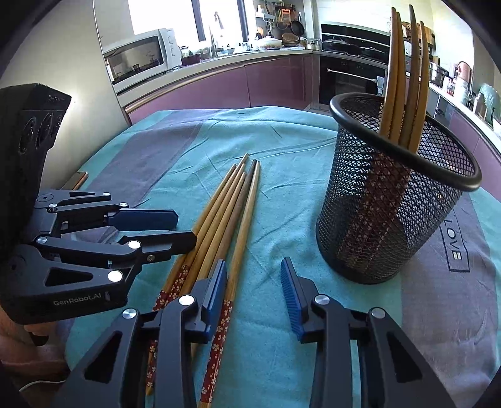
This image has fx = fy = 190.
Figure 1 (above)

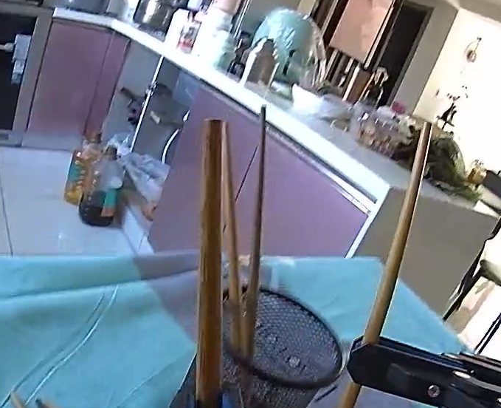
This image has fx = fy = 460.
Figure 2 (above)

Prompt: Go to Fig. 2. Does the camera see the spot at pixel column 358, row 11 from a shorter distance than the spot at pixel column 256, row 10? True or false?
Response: false

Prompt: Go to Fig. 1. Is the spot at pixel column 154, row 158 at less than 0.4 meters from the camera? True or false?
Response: true

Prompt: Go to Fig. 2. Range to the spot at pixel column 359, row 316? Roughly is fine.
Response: Roughly 0.51 meters from the viewpoint.

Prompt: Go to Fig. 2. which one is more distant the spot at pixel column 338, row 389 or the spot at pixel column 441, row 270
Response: The spot at pixel column 441, row 270 is the farther one.

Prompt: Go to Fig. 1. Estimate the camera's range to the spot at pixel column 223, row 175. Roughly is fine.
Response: The depth is 0.19 meters.

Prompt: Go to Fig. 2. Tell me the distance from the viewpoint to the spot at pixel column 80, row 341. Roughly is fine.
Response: The spot at pixel column 80, row 341 sits about 0.30 meters away.

